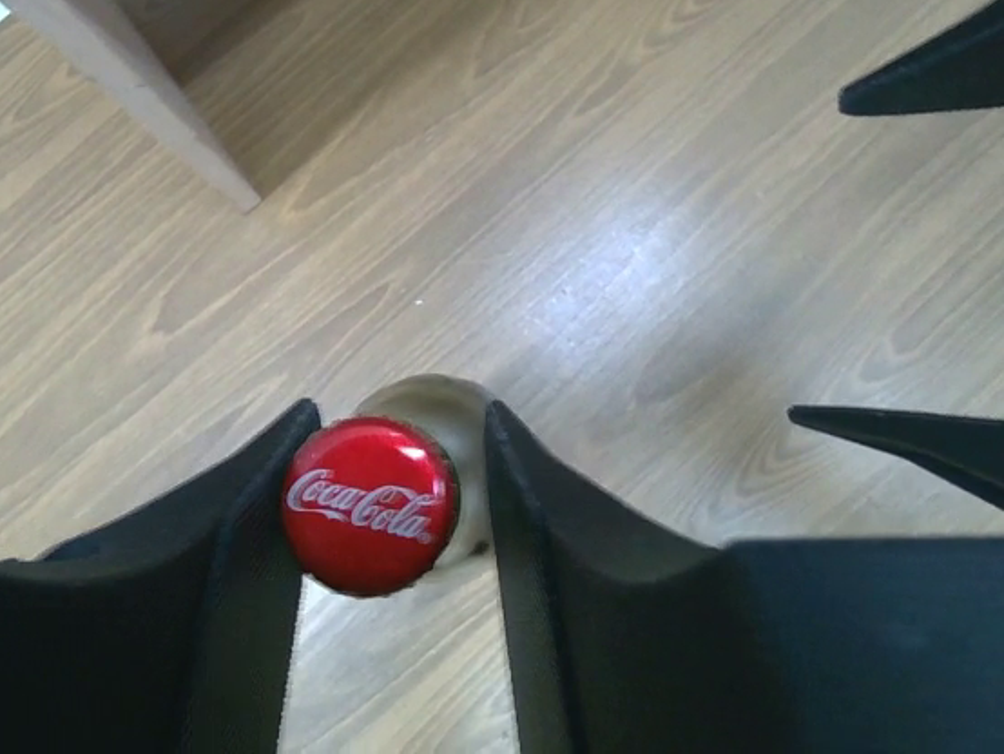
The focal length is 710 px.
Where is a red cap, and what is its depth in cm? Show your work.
Position in the image: (370, 492)
Edges: (370, 417), (370, 595)
Size in pixels = 595 - 417 = 178 px
Physical size ≈ 2.7 cm
Distance = focal length · physical size / size in pixels = 710 · 2.7 / 178 = 10.8 cm
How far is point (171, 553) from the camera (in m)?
0.072
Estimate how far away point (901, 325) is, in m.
0.371
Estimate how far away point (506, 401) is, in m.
0.387
